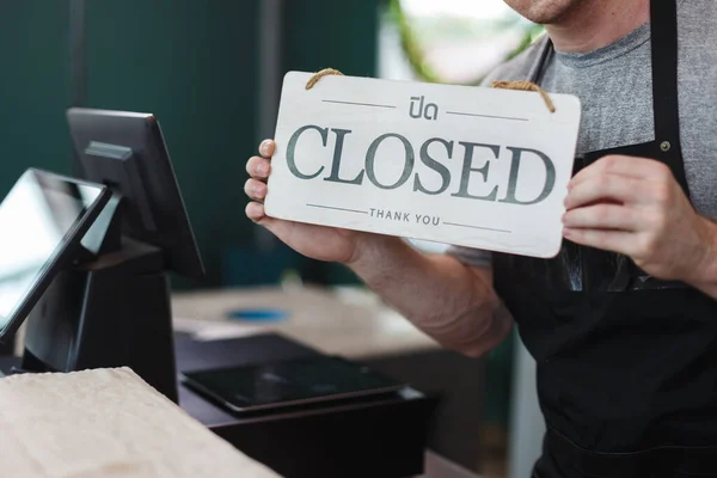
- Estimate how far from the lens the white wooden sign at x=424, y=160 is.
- Approximately 1.37 m.
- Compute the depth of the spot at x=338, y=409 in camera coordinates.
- That's 1.53 m.
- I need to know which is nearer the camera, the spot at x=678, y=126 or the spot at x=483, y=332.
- the spot at x=678, y=126
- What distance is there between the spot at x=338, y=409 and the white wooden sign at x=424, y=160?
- It comes to 0.32 m.
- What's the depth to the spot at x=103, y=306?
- Looks like 1.49 m.
